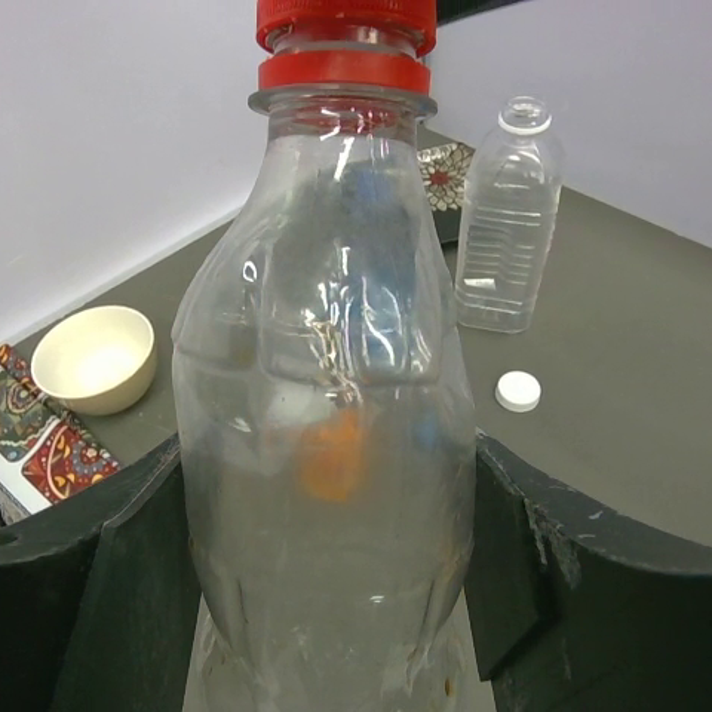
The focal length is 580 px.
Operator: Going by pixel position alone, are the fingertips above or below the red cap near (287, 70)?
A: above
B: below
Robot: B
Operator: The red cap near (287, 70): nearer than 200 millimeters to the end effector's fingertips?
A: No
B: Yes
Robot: B
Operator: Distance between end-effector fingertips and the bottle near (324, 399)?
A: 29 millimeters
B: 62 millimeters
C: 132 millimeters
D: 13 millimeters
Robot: B
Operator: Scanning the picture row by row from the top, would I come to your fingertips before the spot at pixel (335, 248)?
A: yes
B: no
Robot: B
